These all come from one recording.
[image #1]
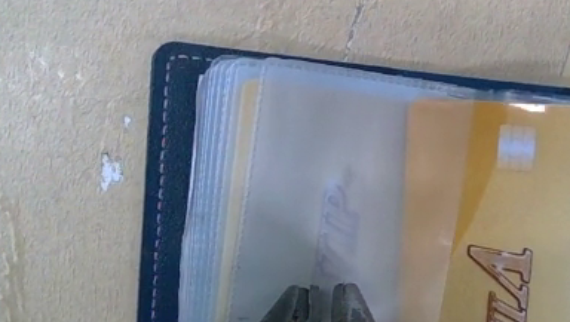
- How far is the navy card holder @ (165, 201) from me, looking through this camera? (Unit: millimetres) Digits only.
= 157
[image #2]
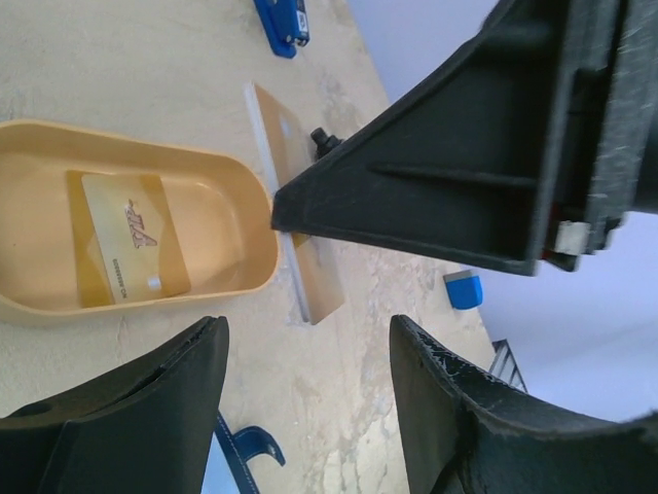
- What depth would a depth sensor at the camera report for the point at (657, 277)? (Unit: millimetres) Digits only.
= 557
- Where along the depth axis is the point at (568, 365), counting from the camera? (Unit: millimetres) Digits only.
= 660
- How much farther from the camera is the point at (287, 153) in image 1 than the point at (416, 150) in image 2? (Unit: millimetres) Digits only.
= 24
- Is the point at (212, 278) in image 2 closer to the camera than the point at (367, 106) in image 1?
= No
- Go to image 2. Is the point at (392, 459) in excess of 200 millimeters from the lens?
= Yes
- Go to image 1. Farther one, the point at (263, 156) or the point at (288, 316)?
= point at (263, 156)
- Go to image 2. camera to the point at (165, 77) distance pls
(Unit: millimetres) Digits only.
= 348
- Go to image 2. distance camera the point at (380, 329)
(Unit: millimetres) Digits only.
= 474
